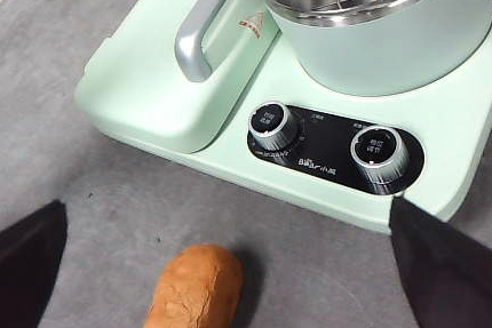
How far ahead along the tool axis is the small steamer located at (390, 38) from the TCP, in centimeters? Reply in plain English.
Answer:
In the gripper's forward direction, the gap from the tips to the small steamer located at (390, 38) measures 21.2 cm.
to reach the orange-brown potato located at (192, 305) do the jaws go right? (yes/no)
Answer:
no
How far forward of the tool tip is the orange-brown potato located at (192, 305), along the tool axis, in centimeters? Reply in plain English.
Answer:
The axial distance from the jaws to the orange-brown potato located at (192, 305) is 17.4 cm.
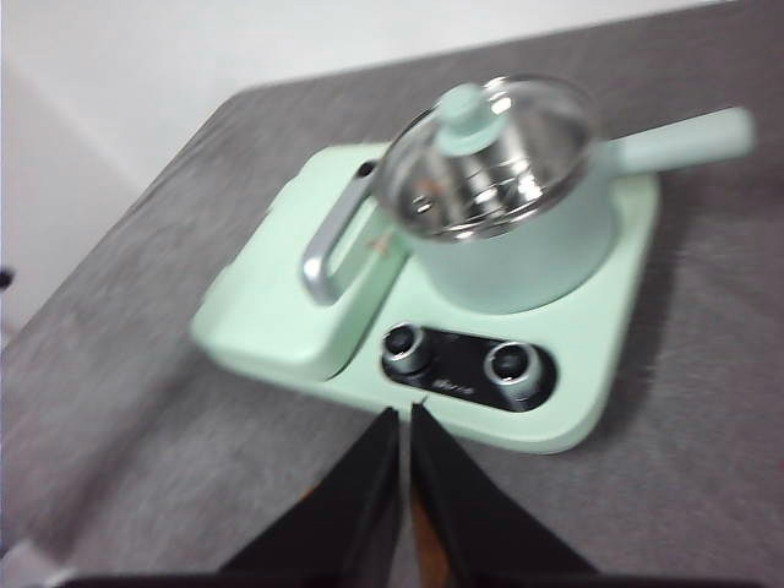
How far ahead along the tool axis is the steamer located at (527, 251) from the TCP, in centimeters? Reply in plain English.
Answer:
In the gripper's forward direction, the gap from the tips to the steamer located at (527, 251) measures 22.9 cm.
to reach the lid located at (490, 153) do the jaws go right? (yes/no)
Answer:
yes
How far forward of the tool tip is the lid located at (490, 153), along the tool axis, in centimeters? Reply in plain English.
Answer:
The axial distance from the jaws to the lid located at (490, 153) is 29.2 cm.
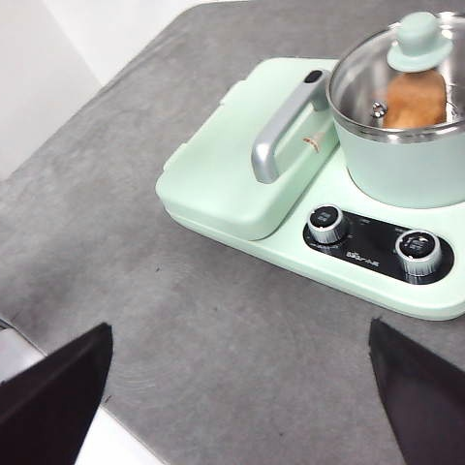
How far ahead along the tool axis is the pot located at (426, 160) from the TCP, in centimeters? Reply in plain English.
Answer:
In the gripper's forward direction, the gap from the tips to the pot located at (426, 160) measures 23.6 cm.
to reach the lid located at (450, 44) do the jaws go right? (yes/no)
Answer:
yes
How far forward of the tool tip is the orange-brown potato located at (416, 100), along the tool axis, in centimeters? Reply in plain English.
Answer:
The axial distance from the jaws to the orange-brown potato located at (416, 100) is 26.9 cm.
